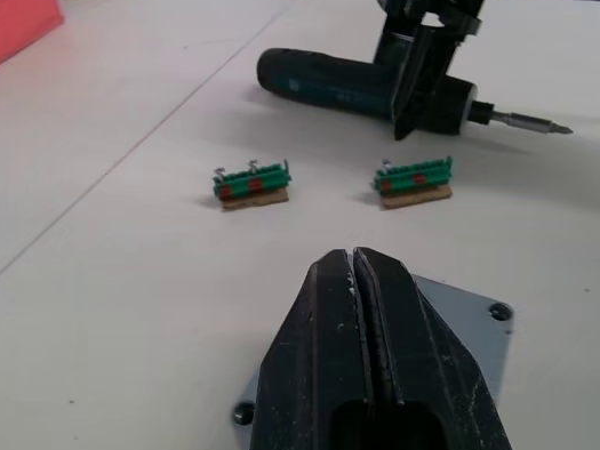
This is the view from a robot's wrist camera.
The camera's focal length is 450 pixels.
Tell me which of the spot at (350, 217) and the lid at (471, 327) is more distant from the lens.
The spot at (350, 217).
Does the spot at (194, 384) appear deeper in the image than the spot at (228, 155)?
No.
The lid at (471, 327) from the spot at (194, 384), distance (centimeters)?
12.2 centimeters.
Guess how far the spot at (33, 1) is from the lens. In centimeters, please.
46.0 centimeters.
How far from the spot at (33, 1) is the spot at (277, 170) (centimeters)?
36.8 centimeters.
